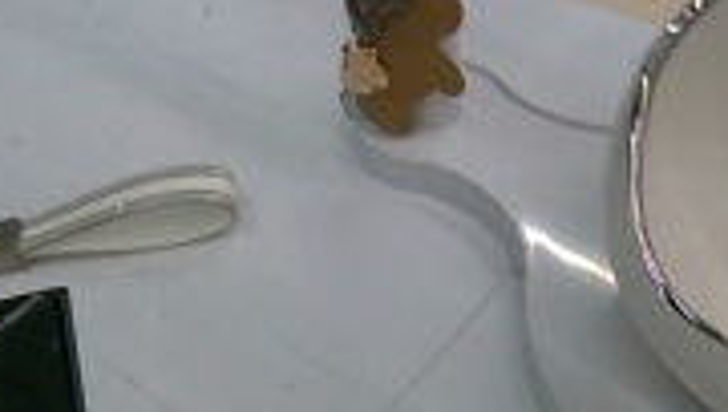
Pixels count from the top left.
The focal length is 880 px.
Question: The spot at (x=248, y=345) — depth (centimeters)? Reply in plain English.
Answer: Relative to the camera, the spot at (x=248, y=345) sits at a depth of 26.9 centimeters.

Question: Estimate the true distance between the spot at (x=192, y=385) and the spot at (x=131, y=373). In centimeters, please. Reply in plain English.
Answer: From the spot at (x=192, y=385) to the spot at (x=131, y=373) it is 2.0 centimeters.

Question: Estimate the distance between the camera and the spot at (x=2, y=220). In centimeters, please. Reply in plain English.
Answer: The scene depth at the spot at (x=2, y=220) is 31.9 centimeters.

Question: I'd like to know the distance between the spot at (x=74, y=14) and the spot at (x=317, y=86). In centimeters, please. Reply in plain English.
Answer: The spot at (x=74, y=14) and the spot at (x=317, y=86) sit about 12.8 centimeters from each other.

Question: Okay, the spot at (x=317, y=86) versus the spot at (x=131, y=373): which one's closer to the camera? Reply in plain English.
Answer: When the spot at (x=317, y=86) and the spot at (x=131, y=373) are compared by distance to the camera, the closer is the spot at (x=131, y=373).

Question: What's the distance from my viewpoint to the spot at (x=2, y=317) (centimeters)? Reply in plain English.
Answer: The spot at (x=2, y=317) is at a depth of 8.1 centimeters.

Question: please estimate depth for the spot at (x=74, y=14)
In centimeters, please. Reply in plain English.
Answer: The spot at (x=74, y=14) sits 40.7 centimeters from the camera.

